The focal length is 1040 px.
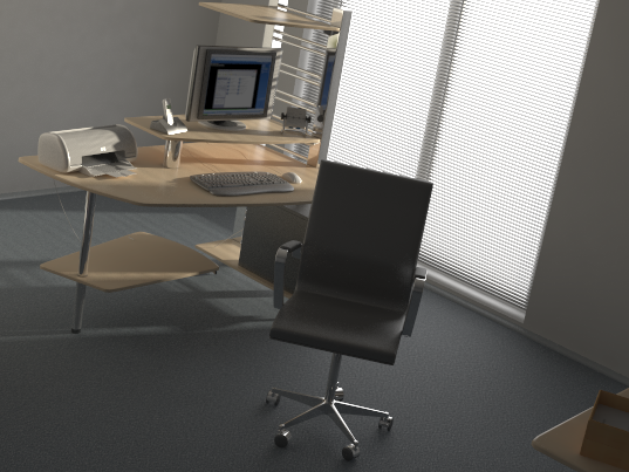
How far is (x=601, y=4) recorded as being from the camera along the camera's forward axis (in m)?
5.09

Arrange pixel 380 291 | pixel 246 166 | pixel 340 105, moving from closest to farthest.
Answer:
pixel 380 291 < pixel 246 166 < pixel 340 105

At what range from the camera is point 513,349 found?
546cm

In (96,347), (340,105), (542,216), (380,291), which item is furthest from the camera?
(340,105)

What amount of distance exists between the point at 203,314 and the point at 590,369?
6.61 ft

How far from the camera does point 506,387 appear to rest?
5.03 metres

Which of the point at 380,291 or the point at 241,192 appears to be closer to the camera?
the point at 380,291

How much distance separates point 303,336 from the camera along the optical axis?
396 centimetres

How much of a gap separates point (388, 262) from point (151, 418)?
3.73 ft

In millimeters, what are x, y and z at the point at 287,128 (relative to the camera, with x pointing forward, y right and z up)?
(5473, -141, 569)

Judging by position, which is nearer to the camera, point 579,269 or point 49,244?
point 579,269

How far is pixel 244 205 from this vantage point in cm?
468

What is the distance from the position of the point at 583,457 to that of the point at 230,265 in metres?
2.91

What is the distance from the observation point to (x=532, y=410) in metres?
4.84

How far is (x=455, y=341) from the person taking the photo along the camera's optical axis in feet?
17.8

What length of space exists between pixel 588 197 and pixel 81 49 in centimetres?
318

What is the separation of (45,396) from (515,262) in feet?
8.81

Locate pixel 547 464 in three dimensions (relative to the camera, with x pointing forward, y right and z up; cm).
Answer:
(439, 99, -96)

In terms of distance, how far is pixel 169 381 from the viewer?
4.58 metres

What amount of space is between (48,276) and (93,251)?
18.1 inches

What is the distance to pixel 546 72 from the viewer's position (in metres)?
5.44

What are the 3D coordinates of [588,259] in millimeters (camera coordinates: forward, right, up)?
(5338, 1426, -123)

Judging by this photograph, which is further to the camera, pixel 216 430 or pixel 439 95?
pixel 439 95
